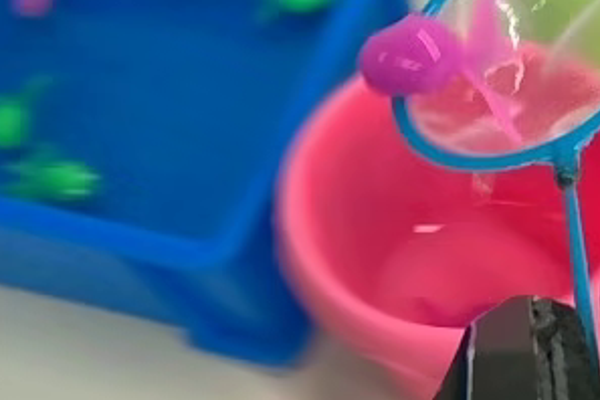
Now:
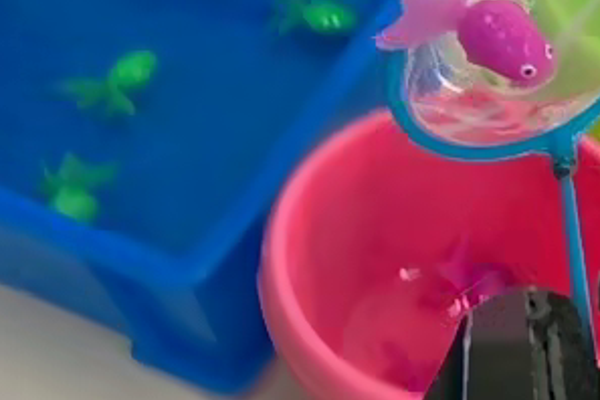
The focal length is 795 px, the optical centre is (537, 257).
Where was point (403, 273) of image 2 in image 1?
[422, 228]
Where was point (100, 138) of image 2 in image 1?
[111, 149]
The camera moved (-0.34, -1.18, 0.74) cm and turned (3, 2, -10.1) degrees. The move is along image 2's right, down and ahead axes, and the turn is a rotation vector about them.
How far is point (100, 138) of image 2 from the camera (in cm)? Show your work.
Same point in image 1: (111, 149)
Lens distortion: too large to triangulate
Depth by eye: about 33.3 cm
